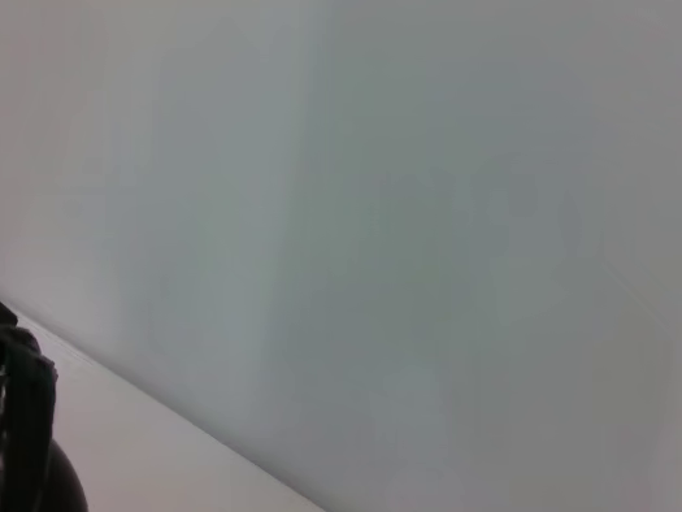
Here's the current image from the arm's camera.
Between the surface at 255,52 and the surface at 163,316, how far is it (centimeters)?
21.3

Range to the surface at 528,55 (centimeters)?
36.5

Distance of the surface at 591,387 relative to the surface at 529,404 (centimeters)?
3.5

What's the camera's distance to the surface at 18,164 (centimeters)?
68.9

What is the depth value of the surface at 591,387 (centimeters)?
36.8

